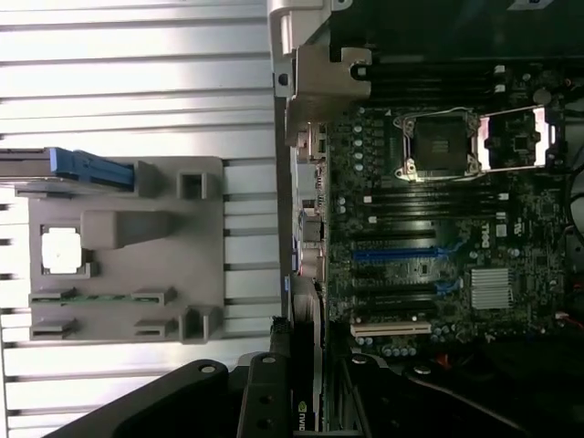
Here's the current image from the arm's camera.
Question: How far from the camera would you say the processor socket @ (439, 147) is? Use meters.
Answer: about 0.392 m

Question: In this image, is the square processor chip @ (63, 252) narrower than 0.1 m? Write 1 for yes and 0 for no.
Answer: 1

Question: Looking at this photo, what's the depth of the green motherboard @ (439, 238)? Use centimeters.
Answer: about 39.7 cm

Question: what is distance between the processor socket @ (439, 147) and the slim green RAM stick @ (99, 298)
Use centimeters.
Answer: about 40.6 cm

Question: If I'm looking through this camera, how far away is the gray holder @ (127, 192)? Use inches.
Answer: about 14.4 in

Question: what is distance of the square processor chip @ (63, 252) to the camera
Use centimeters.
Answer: about 38.6 cm

